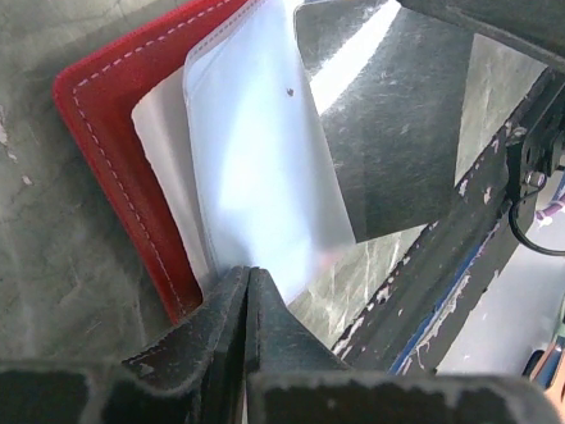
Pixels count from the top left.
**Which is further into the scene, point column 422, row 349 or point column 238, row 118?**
point column 422, row 349

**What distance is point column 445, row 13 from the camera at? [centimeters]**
about 13.8 cm

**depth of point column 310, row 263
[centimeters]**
about 17.7 cm

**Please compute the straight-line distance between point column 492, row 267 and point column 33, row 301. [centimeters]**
about 31.3 cm

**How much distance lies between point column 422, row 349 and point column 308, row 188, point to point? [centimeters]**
about 16.5 cm

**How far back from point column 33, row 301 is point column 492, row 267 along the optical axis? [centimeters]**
about 24.0 cm

